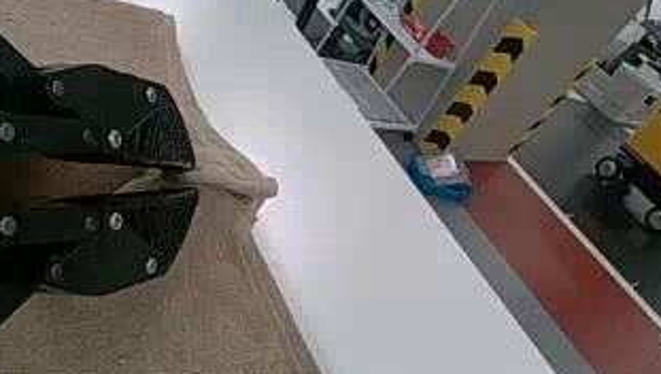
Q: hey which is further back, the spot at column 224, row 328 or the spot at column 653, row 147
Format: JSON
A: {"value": "spot at column 653, row 147"}
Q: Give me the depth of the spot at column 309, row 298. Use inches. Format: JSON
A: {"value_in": 12.9}
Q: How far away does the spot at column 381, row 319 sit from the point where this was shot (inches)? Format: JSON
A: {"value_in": 13.6}
